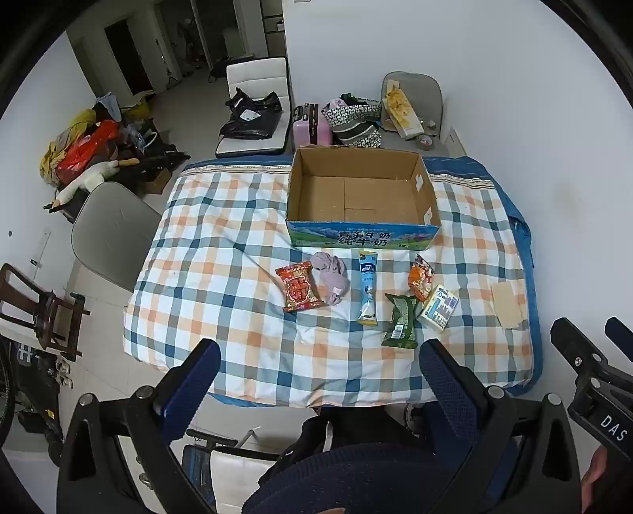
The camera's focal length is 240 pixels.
What's the z-distance of the spot at pixel column 148, row 189 from the camera?
[1] 1.628 meters [2] 0.464 meters [3] 0.869 meters
Answer: [1]
Range to the spot at pixel column 459, row 325?
[1] 0.486 meters [2] 0.282 meters
Answer: [1]
Give me the range from the camera to the spot at pixel column 171, row 109.
[1] 1.309 meters [2] 2.384 meters [3] 7.914 meters [4] 4.344 meters
Answer: [2]
